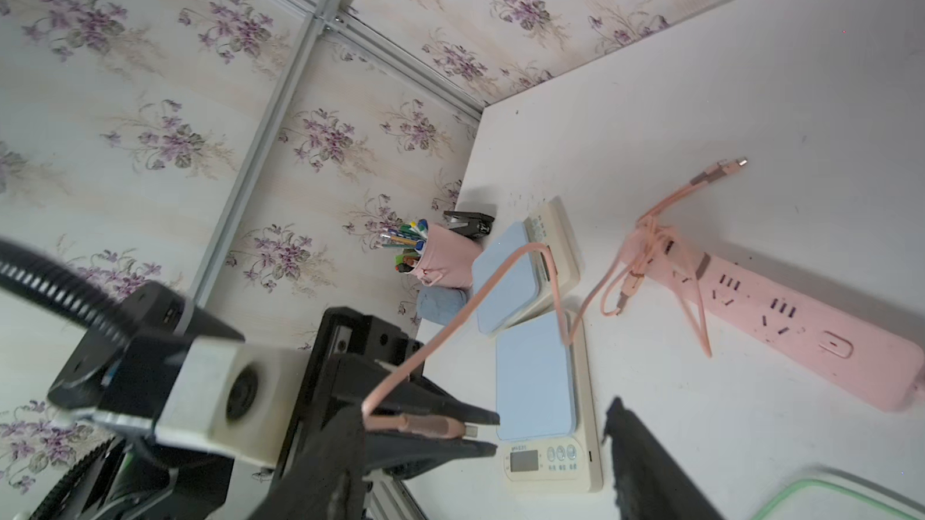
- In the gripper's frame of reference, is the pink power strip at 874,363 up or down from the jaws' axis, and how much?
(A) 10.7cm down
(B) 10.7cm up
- (A) 10.7cm down
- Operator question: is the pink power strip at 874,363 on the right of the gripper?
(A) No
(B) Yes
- (B) Yes
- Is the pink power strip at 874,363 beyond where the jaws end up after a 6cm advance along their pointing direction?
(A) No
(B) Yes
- (B) Yes
